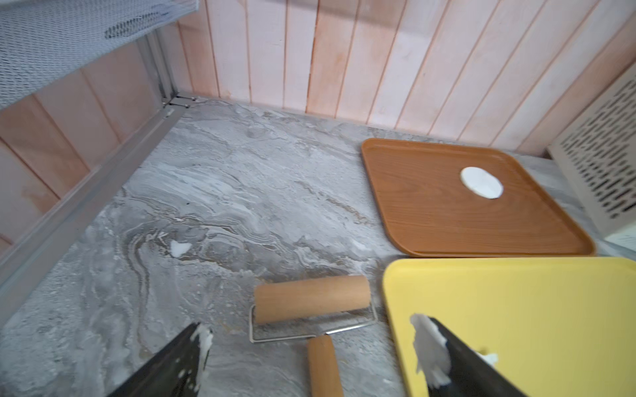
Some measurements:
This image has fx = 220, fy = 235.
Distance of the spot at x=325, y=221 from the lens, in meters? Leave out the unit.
0.285

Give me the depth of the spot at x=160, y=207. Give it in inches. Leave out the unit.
10.6

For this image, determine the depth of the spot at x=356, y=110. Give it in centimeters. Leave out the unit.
46.7

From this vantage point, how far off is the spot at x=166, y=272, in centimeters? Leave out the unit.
22.1

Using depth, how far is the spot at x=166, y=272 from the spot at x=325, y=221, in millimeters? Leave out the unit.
179

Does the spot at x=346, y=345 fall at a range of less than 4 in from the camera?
No.

